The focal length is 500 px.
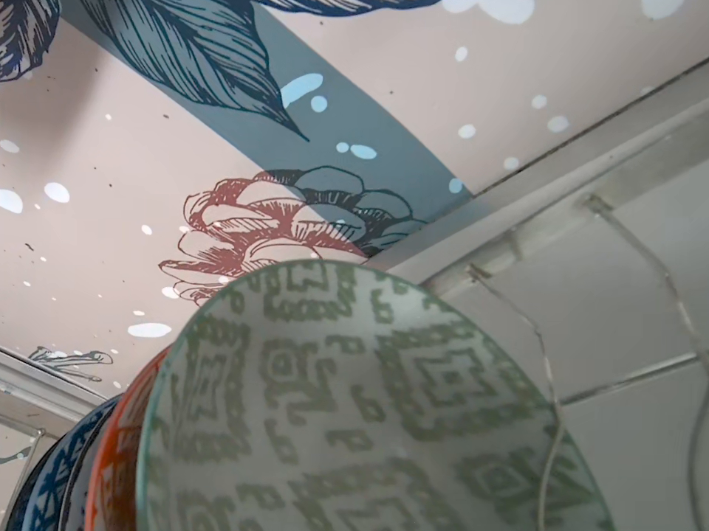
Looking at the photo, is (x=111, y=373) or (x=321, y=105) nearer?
(x=321, y=105)

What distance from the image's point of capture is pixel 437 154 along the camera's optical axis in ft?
1.080

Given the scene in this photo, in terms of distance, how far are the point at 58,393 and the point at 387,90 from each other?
63.6 centimetres

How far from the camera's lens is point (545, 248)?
0.858 feet

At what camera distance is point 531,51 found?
0.283 meters

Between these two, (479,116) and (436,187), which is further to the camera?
(436,187)

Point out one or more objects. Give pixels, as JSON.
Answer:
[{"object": "grey-green bowl", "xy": [353, 460]}]

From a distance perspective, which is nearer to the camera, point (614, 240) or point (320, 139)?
point (614, 240)

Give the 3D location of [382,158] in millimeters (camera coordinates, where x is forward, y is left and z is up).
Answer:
(335, -13, 62)

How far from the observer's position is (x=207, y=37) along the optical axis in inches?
11.21

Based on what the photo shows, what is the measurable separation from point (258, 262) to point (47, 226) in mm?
207

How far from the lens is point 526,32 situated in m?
0.277

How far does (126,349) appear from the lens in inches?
22.54

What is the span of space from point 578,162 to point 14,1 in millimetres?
326

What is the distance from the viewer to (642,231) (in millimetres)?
233

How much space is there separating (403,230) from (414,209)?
19mm

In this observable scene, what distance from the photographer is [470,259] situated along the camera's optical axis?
292 millimetres

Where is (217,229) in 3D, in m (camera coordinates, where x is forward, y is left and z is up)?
(0.400, 0.114, 0.028)
